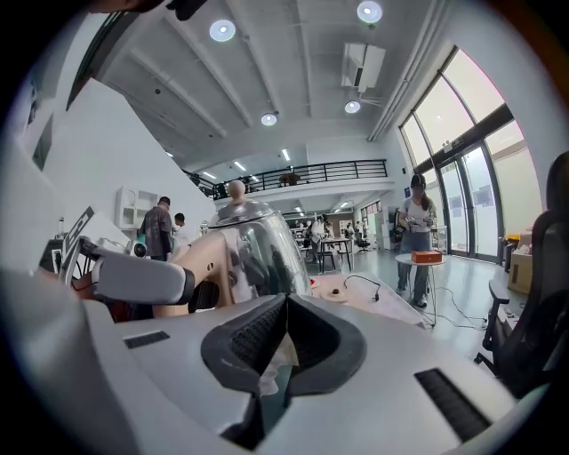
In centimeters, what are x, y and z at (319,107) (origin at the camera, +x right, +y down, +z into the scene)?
(115.8, -424.7, 376.9)

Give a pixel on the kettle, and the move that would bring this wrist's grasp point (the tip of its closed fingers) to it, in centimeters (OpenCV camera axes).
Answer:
[258,243], offset (-2.1, -3.7, 2.4)

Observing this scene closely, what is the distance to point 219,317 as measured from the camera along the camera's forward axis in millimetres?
66

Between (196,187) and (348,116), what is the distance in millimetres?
5766

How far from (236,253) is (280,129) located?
19.157ft

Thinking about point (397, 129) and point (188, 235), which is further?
point (397, 129)

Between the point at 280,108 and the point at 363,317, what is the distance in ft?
18.65

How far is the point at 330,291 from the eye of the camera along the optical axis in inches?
26.98

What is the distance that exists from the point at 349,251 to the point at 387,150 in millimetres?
4257

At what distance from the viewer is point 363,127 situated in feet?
13.88

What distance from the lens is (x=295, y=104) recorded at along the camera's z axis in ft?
12.09

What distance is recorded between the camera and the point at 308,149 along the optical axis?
4849 mm

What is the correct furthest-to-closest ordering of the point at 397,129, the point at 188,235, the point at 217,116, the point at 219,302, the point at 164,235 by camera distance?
the point at 217,116
the point at 397,129
the point at 188,235
the point at 164,235
the point at 219,302

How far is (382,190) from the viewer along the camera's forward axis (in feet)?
14.09

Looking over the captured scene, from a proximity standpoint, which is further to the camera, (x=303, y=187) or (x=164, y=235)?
(x=303, y=187)

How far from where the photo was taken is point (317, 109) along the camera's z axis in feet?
12.61

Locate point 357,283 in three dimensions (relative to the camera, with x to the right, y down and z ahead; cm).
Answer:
(43.1, 34.4, 72.8)

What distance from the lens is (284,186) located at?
516.1cm
